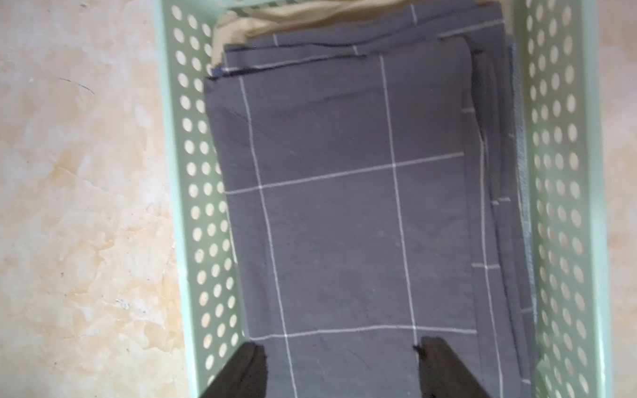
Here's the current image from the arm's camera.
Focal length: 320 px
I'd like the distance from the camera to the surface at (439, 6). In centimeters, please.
19 centimeters
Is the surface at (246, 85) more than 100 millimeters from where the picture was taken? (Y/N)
Y
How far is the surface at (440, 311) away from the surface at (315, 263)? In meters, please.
0.09 meters
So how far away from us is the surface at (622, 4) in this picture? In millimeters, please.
209 millimeters
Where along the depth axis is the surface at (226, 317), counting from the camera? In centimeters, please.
26 centimeters
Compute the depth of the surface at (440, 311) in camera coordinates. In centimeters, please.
20 centimeters
